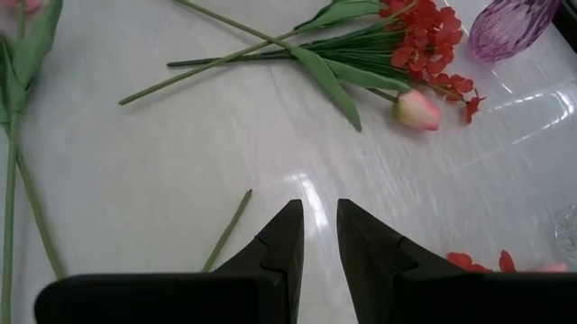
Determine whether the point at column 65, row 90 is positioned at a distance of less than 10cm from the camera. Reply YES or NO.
NO
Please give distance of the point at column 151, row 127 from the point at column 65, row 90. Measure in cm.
~8.6cm
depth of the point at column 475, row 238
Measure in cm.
Approximately 25.6cm.
